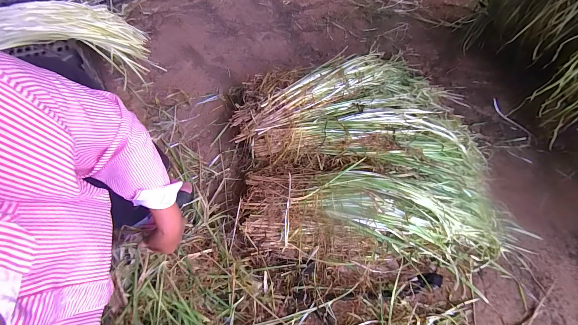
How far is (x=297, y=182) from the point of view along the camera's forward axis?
0.692 metres

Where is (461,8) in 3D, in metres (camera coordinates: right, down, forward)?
(0.842, -0.749, 1.283)

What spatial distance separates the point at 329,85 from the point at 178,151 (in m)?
0.523

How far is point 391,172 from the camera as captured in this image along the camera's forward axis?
26.85 inches

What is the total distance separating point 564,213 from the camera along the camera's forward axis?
70.6 centimetres

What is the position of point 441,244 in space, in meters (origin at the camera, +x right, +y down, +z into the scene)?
(0.374, 0.201, 0.646)

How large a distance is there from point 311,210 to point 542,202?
0.652 meters

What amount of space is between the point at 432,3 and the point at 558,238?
3.846 feet

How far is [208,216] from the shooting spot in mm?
716

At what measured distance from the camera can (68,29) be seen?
71.5 centimetres

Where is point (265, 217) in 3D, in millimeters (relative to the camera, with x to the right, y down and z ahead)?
(-59, 138, 655)

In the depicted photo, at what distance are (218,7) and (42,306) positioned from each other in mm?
1446

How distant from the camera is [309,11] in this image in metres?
1.320

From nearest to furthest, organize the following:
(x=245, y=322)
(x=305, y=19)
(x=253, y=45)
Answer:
(x=245, y=322) < (x=253, y=45) < (x=305, y=19)

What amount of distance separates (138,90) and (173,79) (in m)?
0.135

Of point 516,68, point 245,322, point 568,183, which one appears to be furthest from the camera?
point 516,68

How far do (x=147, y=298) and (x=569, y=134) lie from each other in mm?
1164

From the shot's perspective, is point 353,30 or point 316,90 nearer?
point 316,90

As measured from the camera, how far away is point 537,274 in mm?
634

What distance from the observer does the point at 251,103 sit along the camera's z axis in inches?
32.32

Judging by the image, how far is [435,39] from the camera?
45.70 inches

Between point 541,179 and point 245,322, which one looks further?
point 541,179

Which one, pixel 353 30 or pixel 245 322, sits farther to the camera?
pixel 353 30
